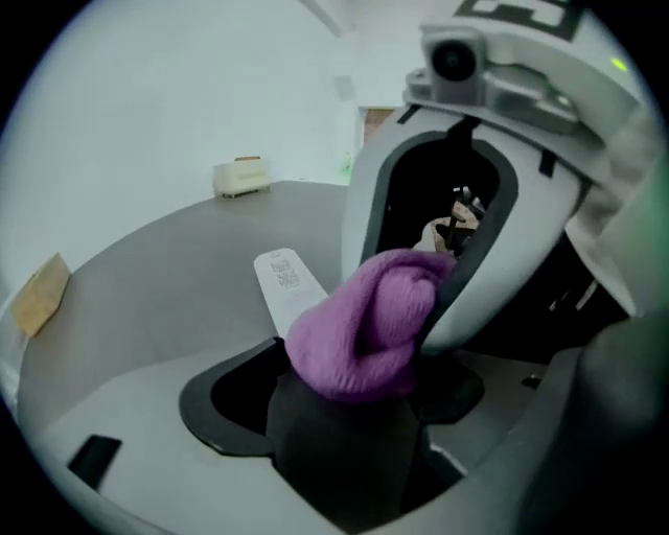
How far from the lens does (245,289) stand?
6.07 inches

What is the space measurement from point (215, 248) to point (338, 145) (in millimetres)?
1570

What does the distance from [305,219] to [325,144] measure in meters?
1.21

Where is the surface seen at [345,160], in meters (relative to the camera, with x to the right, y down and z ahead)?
(0.087, -1.033, 1.377)

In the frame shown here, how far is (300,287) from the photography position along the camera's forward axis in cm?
10.0

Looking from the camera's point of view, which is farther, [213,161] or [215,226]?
[213,161]

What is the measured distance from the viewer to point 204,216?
1.145 ft

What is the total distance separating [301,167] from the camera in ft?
3.22

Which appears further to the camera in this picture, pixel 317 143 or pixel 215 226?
pixel 317 143

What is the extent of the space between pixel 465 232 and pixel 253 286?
4.997 feet

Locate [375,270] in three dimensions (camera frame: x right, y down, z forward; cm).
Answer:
(1.5, 0.2, 6.1)

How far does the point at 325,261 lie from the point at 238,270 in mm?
112

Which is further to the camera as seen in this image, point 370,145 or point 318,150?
point 318,150

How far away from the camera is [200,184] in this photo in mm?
473

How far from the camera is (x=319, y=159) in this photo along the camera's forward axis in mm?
1119

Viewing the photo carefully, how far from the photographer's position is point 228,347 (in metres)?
0.10

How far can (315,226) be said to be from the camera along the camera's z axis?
0.30m

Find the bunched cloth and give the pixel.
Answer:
(360, 335)
